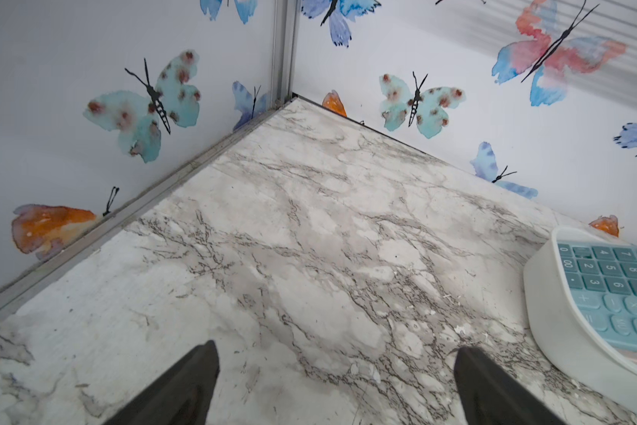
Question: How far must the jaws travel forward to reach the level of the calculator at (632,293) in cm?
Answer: 12.2 centimetres

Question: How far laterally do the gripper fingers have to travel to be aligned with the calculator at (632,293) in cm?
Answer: Right 28.3 centimetres

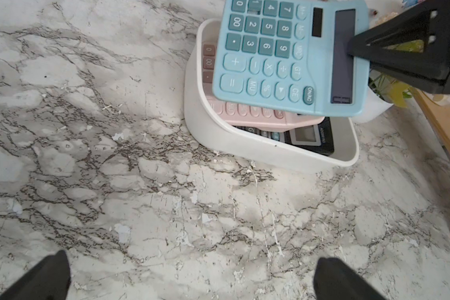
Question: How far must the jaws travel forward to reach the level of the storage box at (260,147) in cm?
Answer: 18.8 centimetres

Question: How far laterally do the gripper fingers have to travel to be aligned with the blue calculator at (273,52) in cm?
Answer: Right 7.8 centimetres

